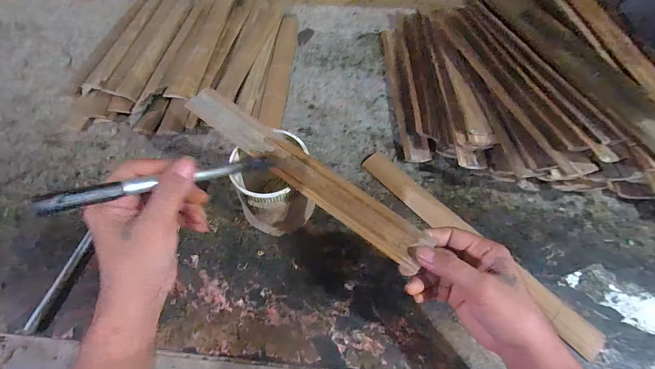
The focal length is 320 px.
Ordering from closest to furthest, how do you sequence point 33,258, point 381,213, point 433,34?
point 381,213 → point 33,258 → point 433,34

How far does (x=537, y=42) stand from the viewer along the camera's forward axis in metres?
0.48

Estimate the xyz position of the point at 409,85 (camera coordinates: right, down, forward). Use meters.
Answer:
(0.150, -0.182, 0.586)

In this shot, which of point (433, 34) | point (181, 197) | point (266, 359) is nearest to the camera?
point (181, 197)

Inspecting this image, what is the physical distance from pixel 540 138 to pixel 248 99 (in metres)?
0.46

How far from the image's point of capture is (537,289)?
0.41 metres

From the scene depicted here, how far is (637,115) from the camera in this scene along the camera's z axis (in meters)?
0.39

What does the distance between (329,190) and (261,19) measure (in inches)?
20.99

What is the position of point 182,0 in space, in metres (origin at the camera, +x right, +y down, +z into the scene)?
(-0.312, -0.396, 0.676)

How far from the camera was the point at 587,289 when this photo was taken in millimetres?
423

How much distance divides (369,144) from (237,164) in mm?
282

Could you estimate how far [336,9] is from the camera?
738mm

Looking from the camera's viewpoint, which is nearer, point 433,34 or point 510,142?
point 510,142

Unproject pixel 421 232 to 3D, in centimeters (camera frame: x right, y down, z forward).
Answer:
(9.4, 4.8, 32.2)

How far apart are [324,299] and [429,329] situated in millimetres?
132

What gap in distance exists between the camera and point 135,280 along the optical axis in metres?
0.25

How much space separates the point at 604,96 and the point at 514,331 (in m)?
0.34

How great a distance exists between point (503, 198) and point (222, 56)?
1.837ft

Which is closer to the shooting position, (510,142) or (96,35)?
(510,142)

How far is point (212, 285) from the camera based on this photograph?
41.0 cm

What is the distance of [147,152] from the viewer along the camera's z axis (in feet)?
1.72

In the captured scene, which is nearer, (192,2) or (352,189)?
(352,189)

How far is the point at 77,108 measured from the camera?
555 mm
